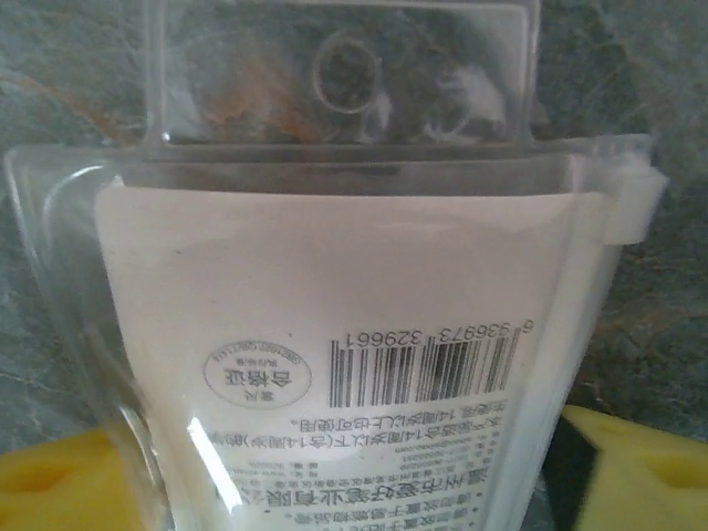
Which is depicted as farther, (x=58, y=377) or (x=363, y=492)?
(x=58, y=377)

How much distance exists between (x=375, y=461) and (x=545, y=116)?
58 mm

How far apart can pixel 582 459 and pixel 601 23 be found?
6.9 cm

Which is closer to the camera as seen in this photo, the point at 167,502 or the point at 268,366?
the point at 268,366

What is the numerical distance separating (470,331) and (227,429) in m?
0.038

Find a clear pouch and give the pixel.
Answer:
[332, 310]

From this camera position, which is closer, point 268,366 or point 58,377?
point 268,366

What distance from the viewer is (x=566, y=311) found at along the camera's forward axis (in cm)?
6.5

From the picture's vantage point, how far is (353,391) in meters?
0.062

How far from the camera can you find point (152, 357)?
63 millimetres

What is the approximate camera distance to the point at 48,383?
88 mm

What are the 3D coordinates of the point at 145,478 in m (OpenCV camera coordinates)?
(-0.038, 0.040, 0.081)

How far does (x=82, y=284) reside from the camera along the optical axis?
0.078 metres

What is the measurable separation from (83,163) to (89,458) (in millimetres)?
48

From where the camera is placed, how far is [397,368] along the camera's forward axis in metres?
0.061

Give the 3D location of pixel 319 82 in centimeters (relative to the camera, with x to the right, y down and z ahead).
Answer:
(-0.4, -2.7, 6.3)

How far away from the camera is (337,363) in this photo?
0.060 m

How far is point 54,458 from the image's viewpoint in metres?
0.072
